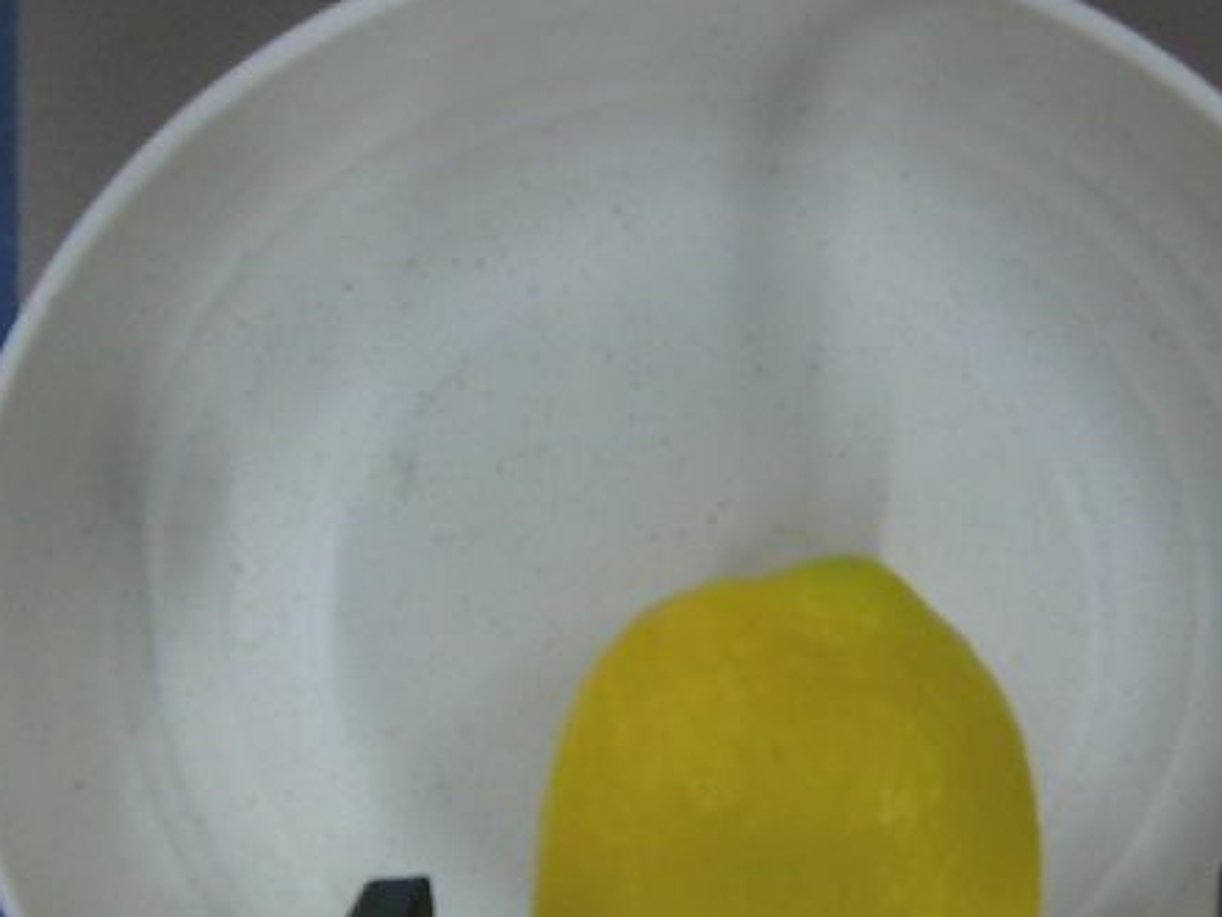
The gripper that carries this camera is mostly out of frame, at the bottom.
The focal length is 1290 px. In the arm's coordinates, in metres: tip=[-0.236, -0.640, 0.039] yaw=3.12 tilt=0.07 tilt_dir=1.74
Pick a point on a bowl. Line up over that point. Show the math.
Bowl: pixel (622, 261)
Where the gripper would land: (818, 898)
Gap right in the picture ≈ -0.024 m
Gap up in the picture ≈ 0.078 m
Picture right, in the arm's axes = (cos(yaw), sin(yaw)) = (cos(3.12), sin(3.12)) = (-1.000, 0.022)
Picture up, in the arm's axes = (-sin(yaw), cos(yaw)) = (-0.022, -1.000)
Move = gap right * picture right + gap up * picture up = -0.024 * (-1.000, 0.022) + 0.078 * (-0.022, -1.000) = (0.022, -0.079) m
Target = tip + move = (-0.236, -0.640) + (0.022, -0.079) = (-0.214, -0.719) m
Distance to move = sqrt(0.022^2 + (-0.079)^2) = 0.082 m
Lined up before moving (within 0.02 m)? 0.082 >= 0.02, so no
